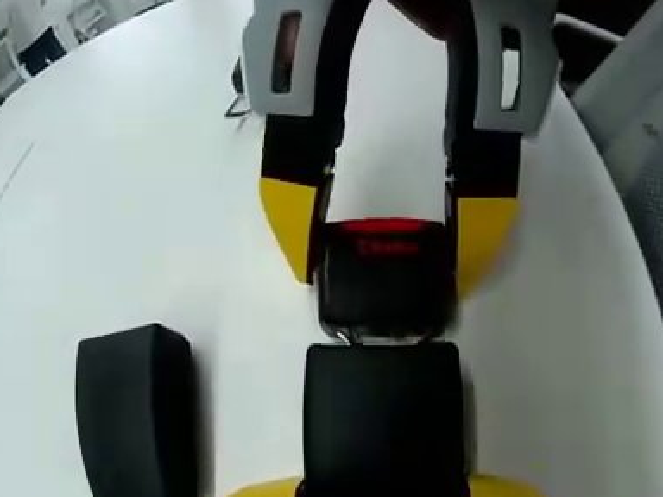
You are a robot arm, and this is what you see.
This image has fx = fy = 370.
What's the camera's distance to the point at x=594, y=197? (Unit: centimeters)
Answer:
Estimated at 16.4 centimeters.
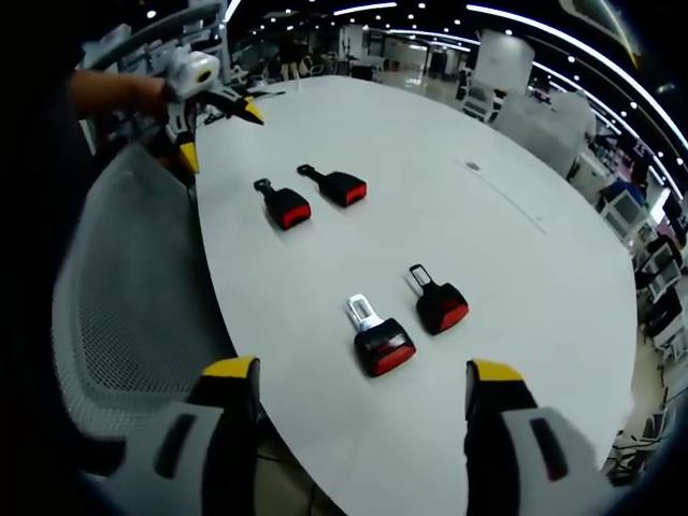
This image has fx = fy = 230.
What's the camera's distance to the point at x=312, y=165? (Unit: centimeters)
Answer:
Estimated at 42.8 centimeters.
